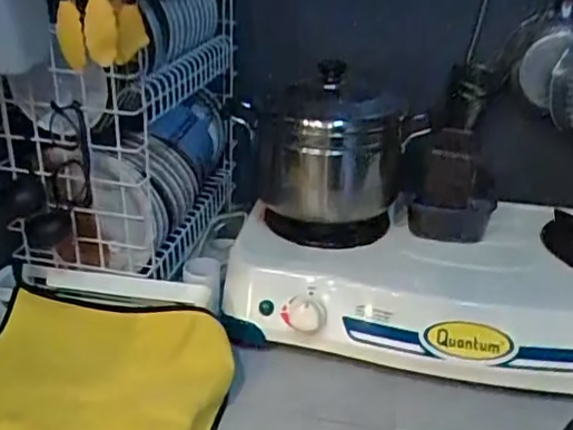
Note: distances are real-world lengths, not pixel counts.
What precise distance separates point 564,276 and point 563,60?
37.6 centimetres

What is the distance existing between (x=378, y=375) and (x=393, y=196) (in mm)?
283

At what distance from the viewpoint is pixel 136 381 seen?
0.77 m

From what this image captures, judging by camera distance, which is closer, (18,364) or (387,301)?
(18,364)

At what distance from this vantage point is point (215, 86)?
3.610 feet

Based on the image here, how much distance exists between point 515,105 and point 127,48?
701 mm

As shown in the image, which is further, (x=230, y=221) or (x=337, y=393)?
(x=230, y=221)

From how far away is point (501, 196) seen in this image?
1098 millimetres

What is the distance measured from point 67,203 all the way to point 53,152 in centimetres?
7.3

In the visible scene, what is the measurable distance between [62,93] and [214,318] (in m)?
0.35

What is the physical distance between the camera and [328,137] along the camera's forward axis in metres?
0.88

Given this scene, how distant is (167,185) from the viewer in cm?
94.9

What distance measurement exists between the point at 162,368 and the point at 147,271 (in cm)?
17.8

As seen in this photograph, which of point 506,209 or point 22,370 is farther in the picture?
point 506,209

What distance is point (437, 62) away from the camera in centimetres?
112.0

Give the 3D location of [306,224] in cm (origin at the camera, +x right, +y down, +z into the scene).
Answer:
(3.1, 1.5, 97.6)

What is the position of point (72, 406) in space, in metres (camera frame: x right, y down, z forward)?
(-0.258, 0.230, 0.751)

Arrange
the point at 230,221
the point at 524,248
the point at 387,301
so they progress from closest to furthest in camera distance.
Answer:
the point at 387,301
the point at 524,248
the point at 230,221

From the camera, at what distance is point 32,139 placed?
2.775 ft

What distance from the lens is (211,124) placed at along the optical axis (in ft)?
3.79

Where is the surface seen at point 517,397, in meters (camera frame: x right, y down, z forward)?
(0.310, 0.244, 0.836)

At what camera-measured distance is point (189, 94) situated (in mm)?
999

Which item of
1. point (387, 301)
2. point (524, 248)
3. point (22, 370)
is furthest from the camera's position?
point (524, 248)
